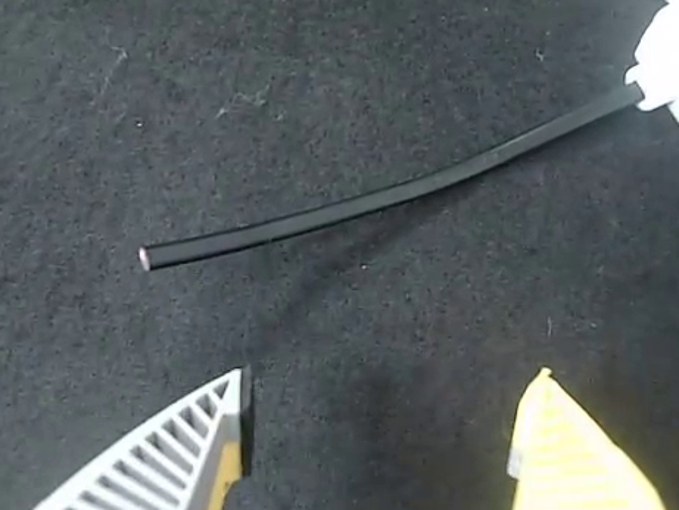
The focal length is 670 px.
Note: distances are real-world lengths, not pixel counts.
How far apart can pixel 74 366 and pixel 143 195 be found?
4.8cm

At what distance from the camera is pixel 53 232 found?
0.175 meters

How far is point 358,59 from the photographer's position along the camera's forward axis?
18.7 cm

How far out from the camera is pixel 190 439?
0.340 feet

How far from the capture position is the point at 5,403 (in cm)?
16.1

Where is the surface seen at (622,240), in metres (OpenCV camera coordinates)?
(0.068, -0.003, 0.168)

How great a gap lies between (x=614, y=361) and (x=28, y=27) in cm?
18.4

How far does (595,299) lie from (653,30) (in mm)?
68

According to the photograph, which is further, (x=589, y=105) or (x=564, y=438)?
(x=589, y=105)

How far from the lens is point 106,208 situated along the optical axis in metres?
0.176

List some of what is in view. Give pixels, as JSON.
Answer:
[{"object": "loose wire", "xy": [345, 207]}]

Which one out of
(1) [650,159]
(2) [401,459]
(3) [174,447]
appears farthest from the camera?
(1) [650,159]

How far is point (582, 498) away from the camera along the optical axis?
0.095 meters

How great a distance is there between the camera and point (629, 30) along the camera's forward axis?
0.610ft

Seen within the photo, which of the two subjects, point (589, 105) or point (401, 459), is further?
point (589, 105)

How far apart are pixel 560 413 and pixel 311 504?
6.4 cm

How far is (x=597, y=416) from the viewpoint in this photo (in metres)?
0.156

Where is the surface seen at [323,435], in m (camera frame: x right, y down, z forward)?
(-0.004, 0.042, 0.156)
